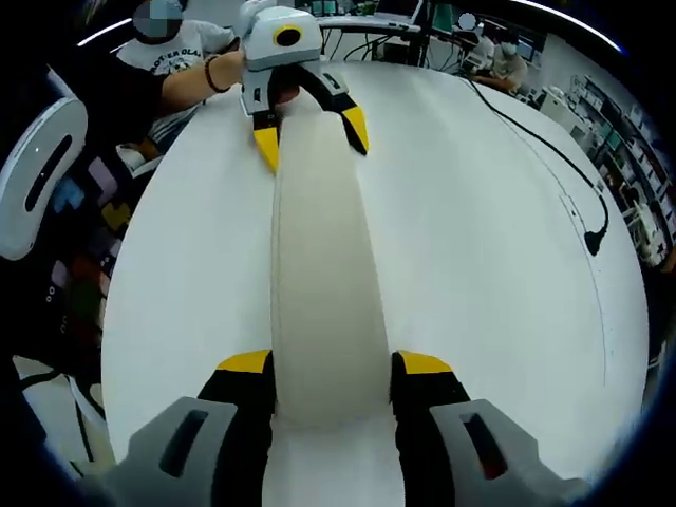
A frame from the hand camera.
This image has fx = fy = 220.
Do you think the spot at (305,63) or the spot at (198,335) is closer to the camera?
spot at (198,335)
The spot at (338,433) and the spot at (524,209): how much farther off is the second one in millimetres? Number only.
76
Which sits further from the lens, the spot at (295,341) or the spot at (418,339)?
spot at (418,339)
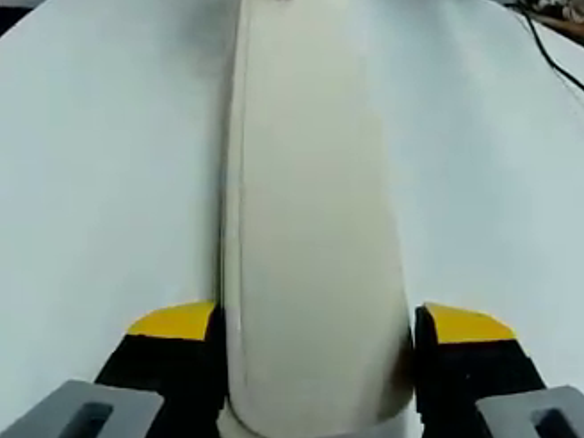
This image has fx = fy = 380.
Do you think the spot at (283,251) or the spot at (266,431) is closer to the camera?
spot at (266,431)
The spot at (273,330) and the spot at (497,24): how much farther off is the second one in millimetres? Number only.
326
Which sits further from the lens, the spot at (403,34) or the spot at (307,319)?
spot at (403,34)
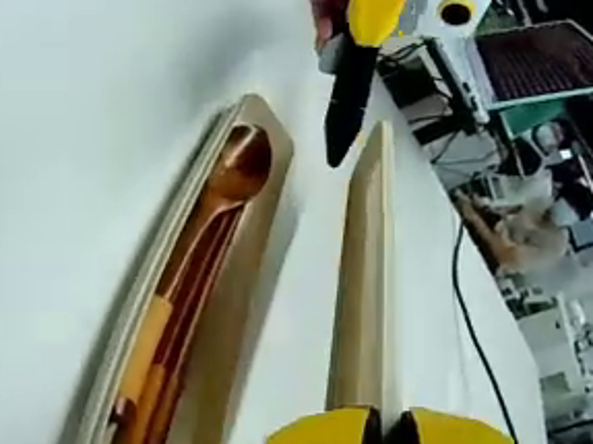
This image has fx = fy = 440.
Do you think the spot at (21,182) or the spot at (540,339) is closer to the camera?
spot at (21,182)
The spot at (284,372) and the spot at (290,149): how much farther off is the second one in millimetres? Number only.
59
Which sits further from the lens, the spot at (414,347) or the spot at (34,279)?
spot at (414,347)
